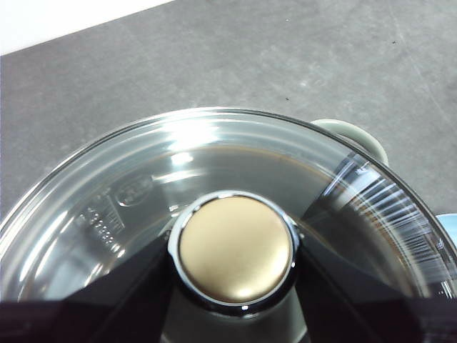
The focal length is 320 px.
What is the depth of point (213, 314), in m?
0.098
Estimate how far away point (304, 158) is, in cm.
21.1
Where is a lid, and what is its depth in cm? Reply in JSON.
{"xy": [111, 200], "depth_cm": 20.2}
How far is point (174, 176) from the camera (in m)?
0.216
